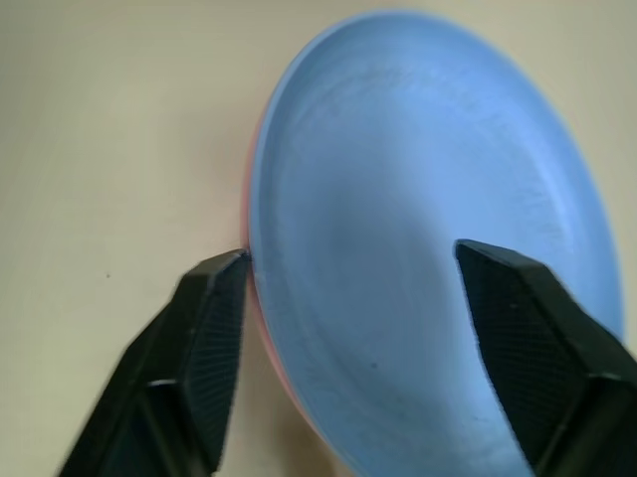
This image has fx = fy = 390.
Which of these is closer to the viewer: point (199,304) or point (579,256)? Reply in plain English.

Out of point (199,304) and point (579,256), closest to the camera is point (199,304).

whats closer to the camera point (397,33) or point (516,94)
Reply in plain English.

Of point (516,94) and point (397,33), the one nearer the lens is point (397,33).

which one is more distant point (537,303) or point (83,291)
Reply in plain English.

Between point (537,303) and point (83,291), the more distant from the lens is point (83,291).

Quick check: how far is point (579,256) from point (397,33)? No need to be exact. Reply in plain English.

Point (579,256) and point (397,33) are 144mm apart.

